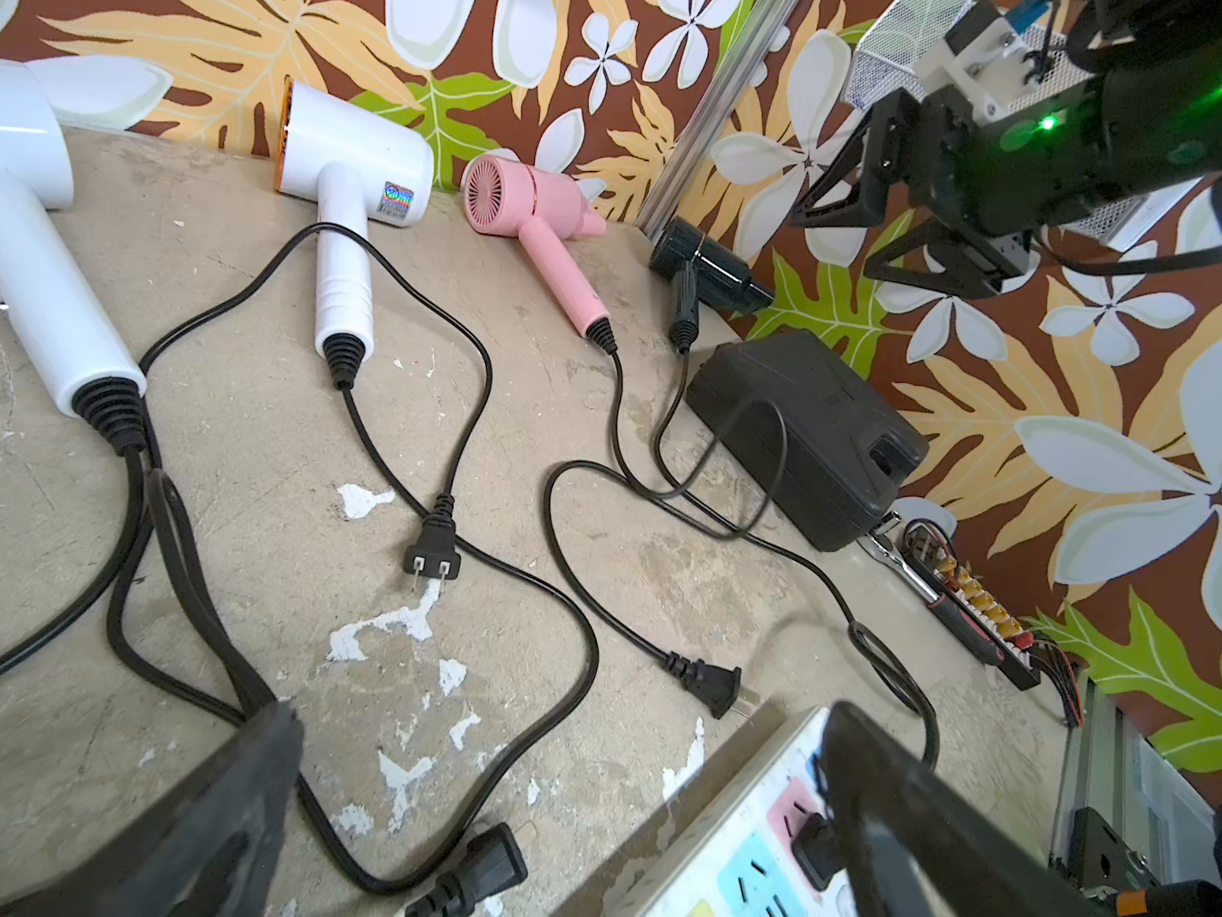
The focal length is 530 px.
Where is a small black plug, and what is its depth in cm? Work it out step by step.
Position in the image: (433, 559)
Endpoints: (431, 578), (434, 502)
Span in the image = sqrt((434 - 431)**2 + (578 - 502)**2) = 76 px
Real span ~ 3.9 cm
Distance = focal length * real span / span in the image = 530 * 3.9 / 76 = 27.2 cm
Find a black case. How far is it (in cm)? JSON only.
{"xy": [853, 448], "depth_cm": 47.0}
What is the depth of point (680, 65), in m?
0.68
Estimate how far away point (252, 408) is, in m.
0.29
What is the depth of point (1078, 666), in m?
0.55
